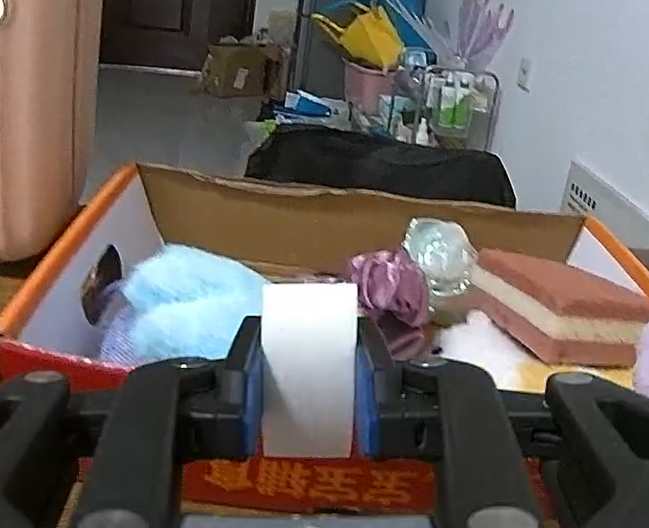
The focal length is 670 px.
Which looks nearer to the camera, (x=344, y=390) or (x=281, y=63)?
(x=344, y=390)

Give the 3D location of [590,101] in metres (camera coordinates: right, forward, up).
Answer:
(0.616, 1.422, 0.358)

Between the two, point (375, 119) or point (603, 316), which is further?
point (375, 119)

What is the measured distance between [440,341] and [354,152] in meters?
0.90

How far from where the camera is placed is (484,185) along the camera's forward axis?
1181 millimetres

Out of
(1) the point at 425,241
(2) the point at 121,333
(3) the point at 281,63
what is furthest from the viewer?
(3) the point at 281,63

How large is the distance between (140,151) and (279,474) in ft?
9.59

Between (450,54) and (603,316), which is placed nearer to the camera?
(603,316)

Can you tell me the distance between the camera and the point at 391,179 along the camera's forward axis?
119.8cm

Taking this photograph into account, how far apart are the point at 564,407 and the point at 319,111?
2786mm

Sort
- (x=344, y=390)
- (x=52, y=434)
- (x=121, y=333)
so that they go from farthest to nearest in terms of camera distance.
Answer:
(x=121, y=333) → (x=344, y=390) → (x=52, y=434)

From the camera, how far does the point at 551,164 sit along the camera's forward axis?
160.5 cm

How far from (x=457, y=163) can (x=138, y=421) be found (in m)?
1.14

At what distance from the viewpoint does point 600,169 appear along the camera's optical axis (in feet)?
4.51

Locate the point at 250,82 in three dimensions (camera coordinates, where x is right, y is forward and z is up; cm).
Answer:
(-46.3, 406.8, 112.9)

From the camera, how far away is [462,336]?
13.26 inches

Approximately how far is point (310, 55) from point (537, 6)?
1.39 m

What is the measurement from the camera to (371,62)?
2488 millimetres

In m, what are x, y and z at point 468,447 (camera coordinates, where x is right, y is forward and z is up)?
(0.018, 0.080, -0.023)

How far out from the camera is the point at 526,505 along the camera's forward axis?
0.220ft

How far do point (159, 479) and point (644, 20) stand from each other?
1.39 m

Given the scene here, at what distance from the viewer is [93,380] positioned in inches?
9.32

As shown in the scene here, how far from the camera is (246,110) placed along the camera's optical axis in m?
3.82
